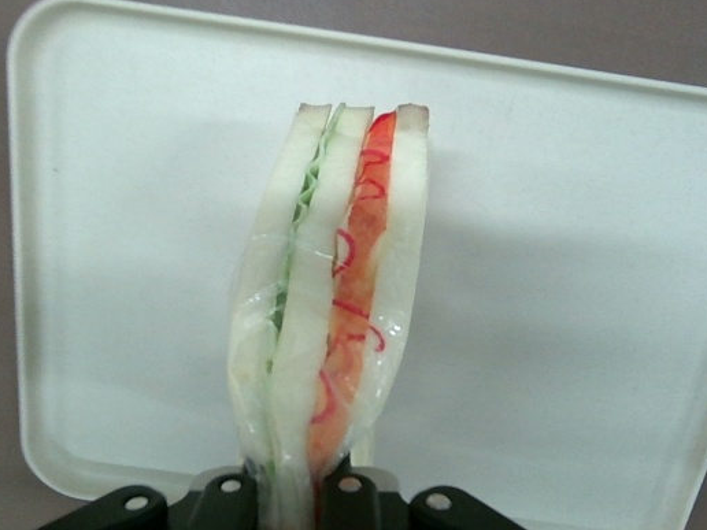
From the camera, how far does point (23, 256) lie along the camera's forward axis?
273mm

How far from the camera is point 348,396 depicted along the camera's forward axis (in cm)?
12.9

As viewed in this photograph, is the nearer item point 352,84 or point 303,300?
point 303,300

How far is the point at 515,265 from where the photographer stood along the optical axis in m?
0.274

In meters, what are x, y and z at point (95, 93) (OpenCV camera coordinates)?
(-0.125, -0.083, 0.255)

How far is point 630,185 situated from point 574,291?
0.192 ft

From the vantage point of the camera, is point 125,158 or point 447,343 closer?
point 125,158

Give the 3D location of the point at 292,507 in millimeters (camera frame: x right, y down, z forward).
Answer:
(-14, 56, 121)

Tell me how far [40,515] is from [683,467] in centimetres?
38.3

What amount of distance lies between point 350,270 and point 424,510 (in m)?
0.062

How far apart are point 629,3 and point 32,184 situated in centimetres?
29.8

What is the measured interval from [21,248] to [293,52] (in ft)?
0.562

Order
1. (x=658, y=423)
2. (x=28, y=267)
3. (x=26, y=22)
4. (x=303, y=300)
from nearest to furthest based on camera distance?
(x=303, y=300) < (x=26, y=22) < (x=28, y=267) < (x=658, y=423)

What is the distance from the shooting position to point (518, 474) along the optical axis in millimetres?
305

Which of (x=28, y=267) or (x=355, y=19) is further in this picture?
(x=28, y=267)

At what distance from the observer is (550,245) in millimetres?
271

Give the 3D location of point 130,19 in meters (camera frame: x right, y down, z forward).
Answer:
(-0.103, -0.114, 0.246)

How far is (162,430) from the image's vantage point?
0.991 ft

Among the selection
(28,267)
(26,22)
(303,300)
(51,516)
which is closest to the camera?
(303,300)

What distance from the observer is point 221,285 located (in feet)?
0.916

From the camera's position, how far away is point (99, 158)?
0.263m

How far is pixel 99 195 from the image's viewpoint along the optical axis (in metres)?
0.267

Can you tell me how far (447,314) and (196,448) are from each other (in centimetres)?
16.4
